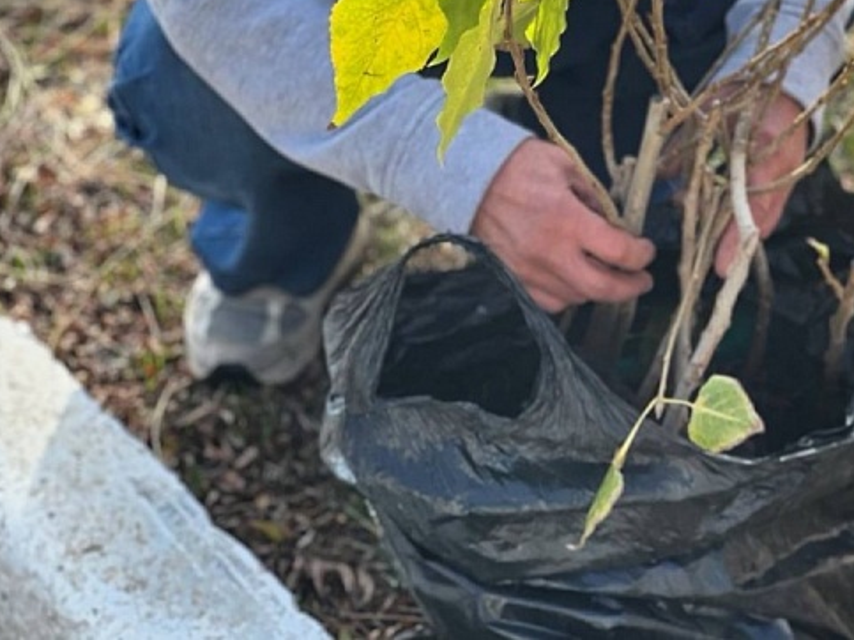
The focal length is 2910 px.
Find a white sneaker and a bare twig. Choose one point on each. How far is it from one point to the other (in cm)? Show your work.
White sneaker: at (262, 324), depth ≈ 265.4 cm
Bare twig: at (732, 271), depth ≈ 206.5 cm
Difference in the image plane ≈ 42.3 cm
Depth difference = 265.4 - 206.5 = 58.9 cm
Distance = √(difference in the image plane² + depth difference²) = √(42.3² + 58.9²) = 72.5 cm
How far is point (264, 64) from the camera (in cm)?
221.2
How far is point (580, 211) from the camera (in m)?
2.109
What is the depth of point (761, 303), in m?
2.271
